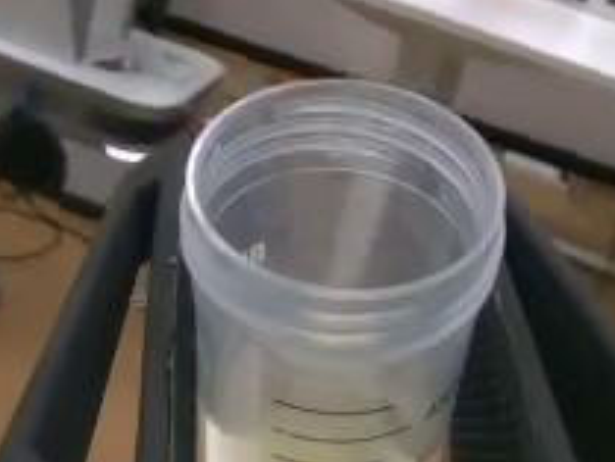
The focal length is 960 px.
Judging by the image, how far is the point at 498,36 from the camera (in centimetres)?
131.7

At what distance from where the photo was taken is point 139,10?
295.2 centimetres

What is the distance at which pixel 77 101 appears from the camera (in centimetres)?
196.9

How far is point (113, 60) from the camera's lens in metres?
2.063

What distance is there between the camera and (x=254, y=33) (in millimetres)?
3265

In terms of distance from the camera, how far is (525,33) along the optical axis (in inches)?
53.77

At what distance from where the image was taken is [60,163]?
1.992 meters

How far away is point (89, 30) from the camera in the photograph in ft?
6.623

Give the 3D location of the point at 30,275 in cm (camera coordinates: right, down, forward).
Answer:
(-52.7, 8.4, 178.4)

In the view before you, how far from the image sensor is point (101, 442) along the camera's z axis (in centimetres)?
143.5
